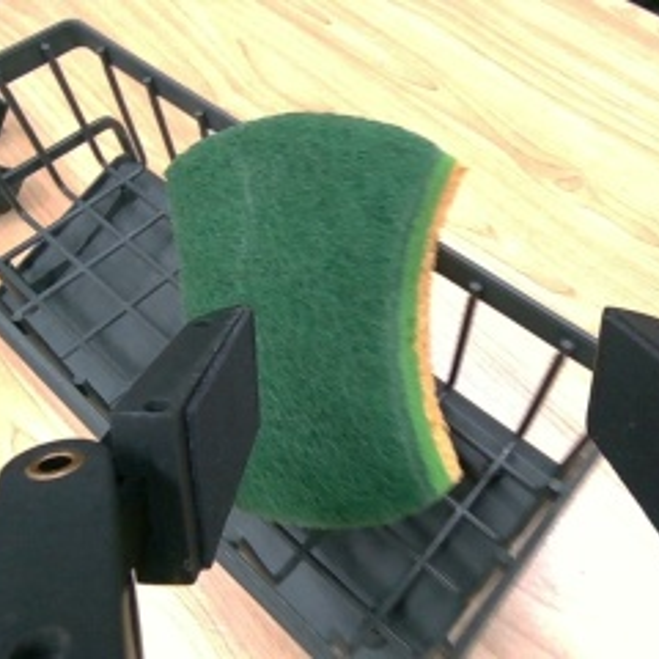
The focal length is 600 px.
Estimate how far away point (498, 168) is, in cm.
32.1
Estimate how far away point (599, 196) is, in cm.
31.1
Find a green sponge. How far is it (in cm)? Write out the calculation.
Position in the image: (308, 330)
Endpoints: (314, 113), (314, 525)
Size in the image = 525 - 113 = 412 px
Physical size ~ 9.9 cm
Distance = focal length * physical size / size in the image = 600 * 9.9 / 412 = 14.4 cm
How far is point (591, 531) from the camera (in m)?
0.218
